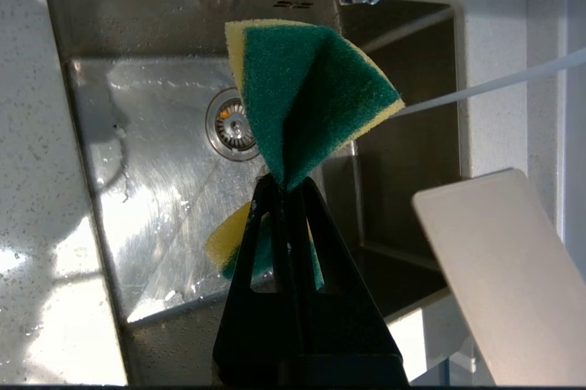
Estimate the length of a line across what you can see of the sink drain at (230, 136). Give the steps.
True span ≈ 10.2 cm
Edges: (217, 94), (238, 160)
Span in the image = √((238 - 217)² + (160 - 94)²) = 69 px
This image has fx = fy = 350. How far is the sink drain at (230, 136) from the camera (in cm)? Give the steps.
Depth = focal length · true span / span in the image = 350 · 10.2 / 69 = 51.7 cm
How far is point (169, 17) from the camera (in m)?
0.367
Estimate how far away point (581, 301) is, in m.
0.474
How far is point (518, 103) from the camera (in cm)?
54.1
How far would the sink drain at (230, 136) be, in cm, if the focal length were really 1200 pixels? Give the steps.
Depth = focal length · true span / span in the image = 1200 · 10.2 / 69 = 177.4 cm
